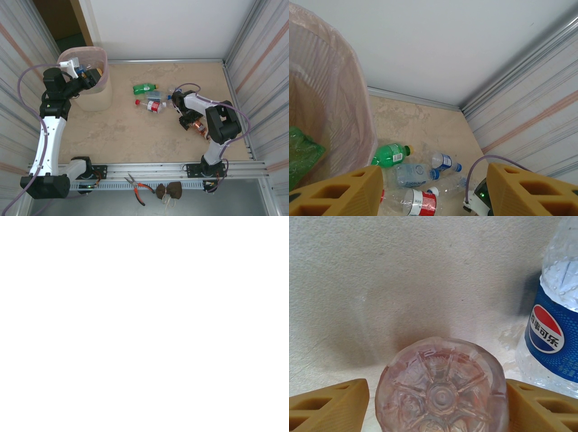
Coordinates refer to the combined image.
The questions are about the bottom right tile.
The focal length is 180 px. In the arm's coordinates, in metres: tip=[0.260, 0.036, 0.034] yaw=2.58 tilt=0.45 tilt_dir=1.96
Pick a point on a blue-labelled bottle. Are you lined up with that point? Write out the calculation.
Blue-labelled bottle: pixel (555, 333)
Going straight down, the gripper lands at: (419, 351)
Gap right in the picture ≈ 0.058 m
Gap up in the picture ≈ 0.028 m
Picture right, in the arm's axes = (cos(yaw), sin(yaw)) = (cos(2.58), sin(2.58)) = (-0.846, 0.533)
Picture up, in the arm's axes = (-sin(yaw), cos(yaw)) = (-0.533, -0.846)
Move = gap right × picture right + gap up × picture up = 0.058 × (-0.846, 0.533) + 0.028 × (-0.533, -0.846) = (-0.064, 0.007) m
Target = tip + move = (0.260, 0.036) + (-0.064, 0.007) = (0.196, 0.043) m
Length of the move = √((-0.064)² + 0.007²) = 0.064 m
Lined up (within 0.02 m)? 0.064 ≥ 0.02, so no
